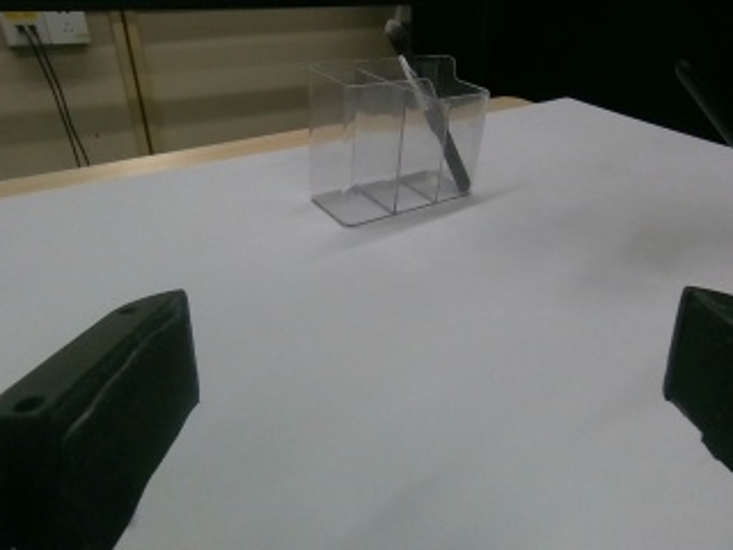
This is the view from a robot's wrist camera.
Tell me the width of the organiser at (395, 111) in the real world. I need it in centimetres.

13.2

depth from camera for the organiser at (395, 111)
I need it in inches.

13.0

